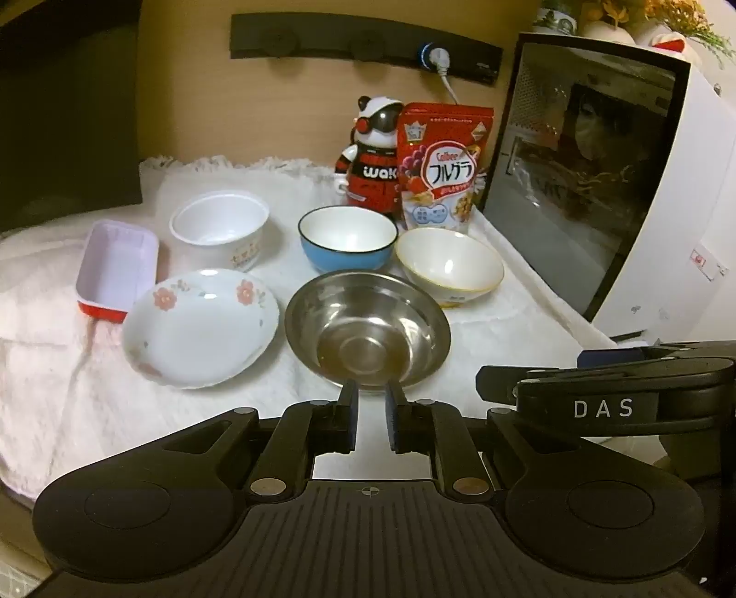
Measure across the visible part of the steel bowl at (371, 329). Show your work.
Actual size ≈ 16.7 cm
Edges: (286, 311), (448, 350)
Size in the image = sqrt((448 - 286)^2 + (350 - 311)^2) = 167 px
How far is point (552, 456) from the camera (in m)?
0.064
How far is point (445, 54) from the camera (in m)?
0.455
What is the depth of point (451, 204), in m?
0.556
